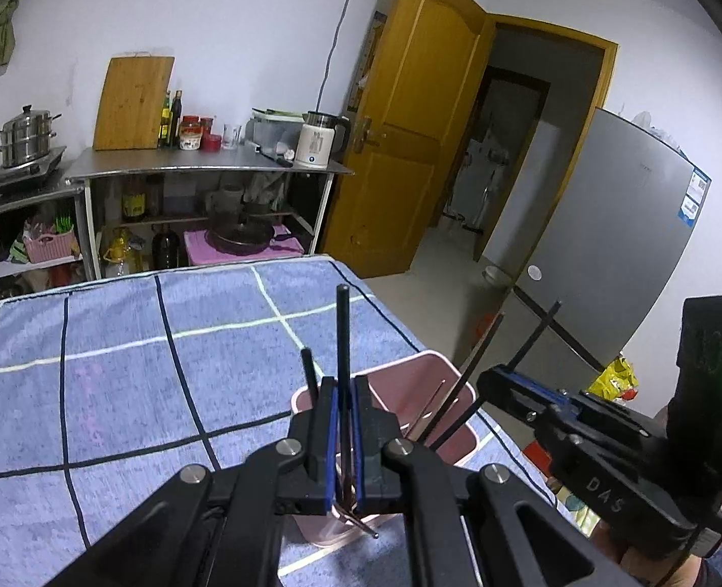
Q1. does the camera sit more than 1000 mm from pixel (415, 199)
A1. yes

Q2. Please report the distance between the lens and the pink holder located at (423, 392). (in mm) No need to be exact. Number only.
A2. 283

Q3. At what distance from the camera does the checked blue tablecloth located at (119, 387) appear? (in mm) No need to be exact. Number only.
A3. 264

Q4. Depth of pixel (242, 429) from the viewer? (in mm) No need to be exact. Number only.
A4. 287

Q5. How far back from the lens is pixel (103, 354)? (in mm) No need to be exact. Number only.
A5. 286

